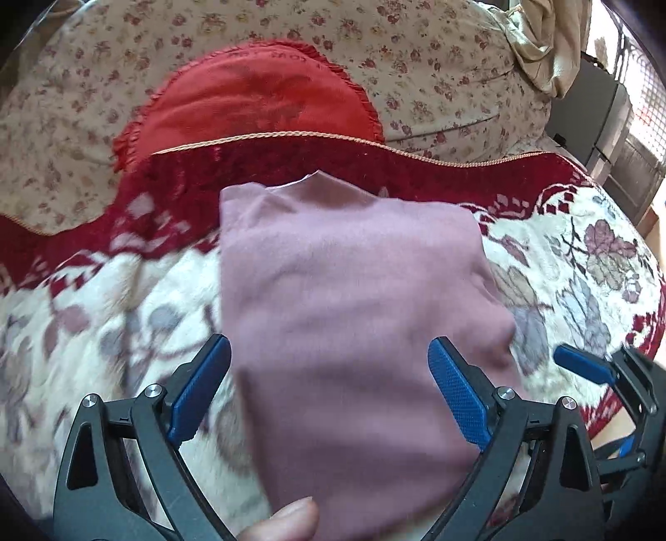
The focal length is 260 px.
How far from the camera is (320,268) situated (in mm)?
164

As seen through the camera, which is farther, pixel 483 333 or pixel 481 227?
pixel 481 227

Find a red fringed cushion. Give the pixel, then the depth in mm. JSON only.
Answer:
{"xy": [250, 100], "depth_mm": 241}

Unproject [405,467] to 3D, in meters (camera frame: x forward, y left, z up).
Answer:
(0.106, -0.041, -0.107)

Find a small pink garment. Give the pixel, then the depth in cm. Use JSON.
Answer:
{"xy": [354, 300], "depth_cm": 15.2}

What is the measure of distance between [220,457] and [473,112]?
67.3cm

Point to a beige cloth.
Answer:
[545, 46]

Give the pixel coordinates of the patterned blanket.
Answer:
(104,333)

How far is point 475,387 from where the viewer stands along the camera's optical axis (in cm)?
7.3

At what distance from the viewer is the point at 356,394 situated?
0.416 ft

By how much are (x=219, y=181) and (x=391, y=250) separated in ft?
0.576

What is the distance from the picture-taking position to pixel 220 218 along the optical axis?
0.202 metres

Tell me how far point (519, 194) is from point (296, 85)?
0.430 meters

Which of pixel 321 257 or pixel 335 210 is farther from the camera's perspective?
pixel 335 210

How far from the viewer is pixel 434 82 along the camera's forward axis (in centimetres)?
40.2

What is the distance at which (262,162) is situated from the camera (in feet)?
0.771

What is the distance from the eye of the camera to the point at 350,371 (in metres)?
0.131

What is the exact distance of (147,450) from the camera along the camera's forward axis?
41mm

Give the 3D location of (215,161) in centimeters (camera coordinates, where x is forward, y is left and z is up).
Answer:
(22.3, 11.7, 11.3)

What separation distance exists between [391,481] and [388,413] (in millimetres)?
42

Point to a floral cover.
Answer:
(416, 50)

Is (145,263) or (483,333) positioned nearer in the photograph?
(483,333)
